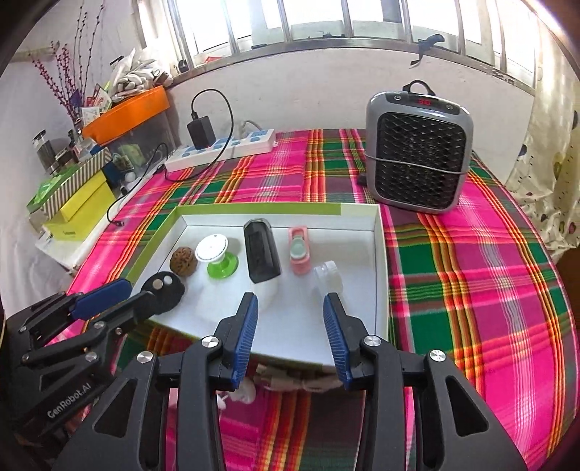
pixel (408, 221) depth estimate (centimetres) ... 22.2
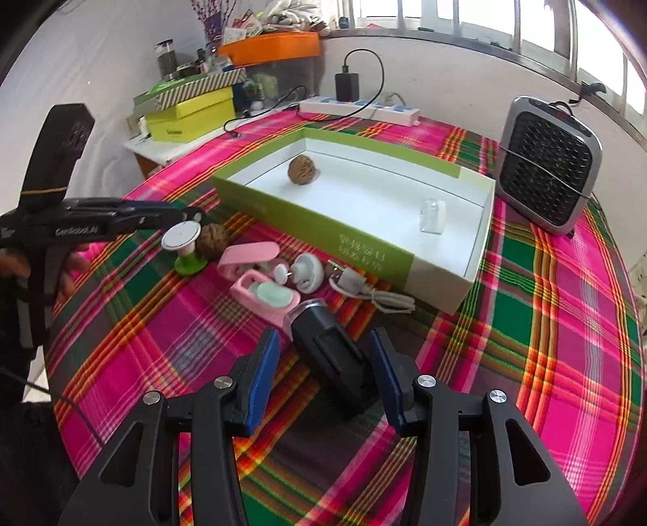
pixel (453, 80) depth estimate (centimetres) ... 36.9
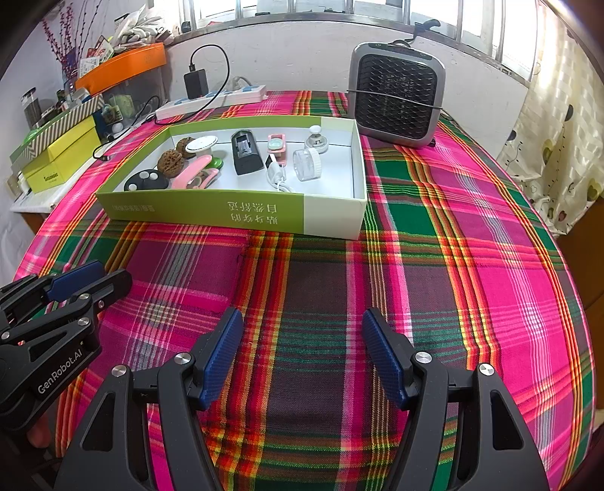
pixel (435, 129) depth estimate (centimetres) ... 22.1
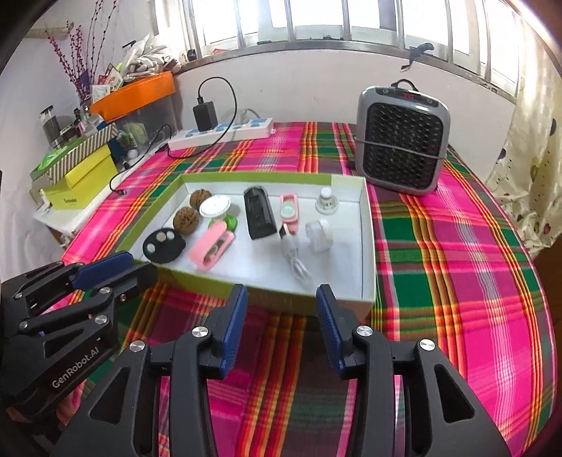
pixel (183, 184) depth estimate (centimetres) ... 27.7
